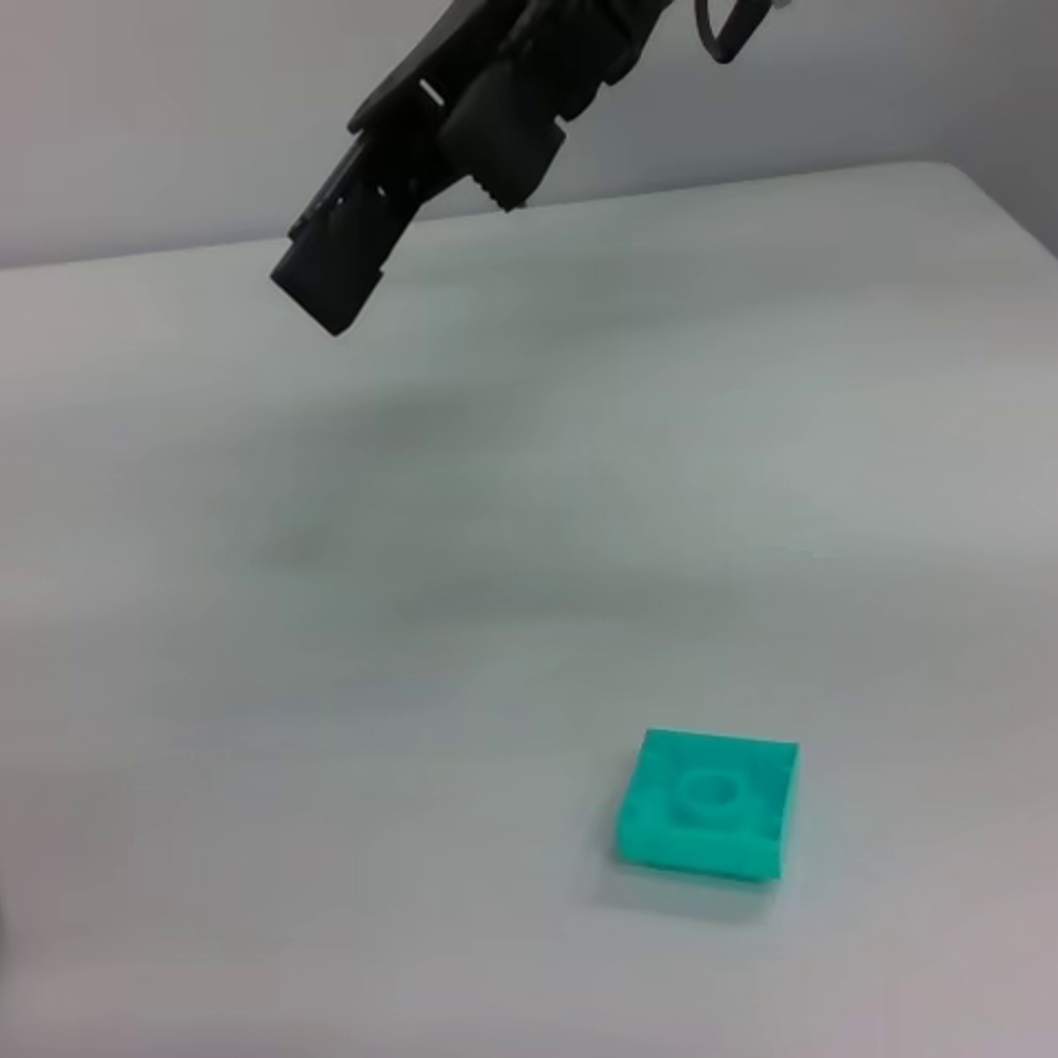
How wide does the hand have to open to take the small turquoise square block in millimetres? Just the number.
31
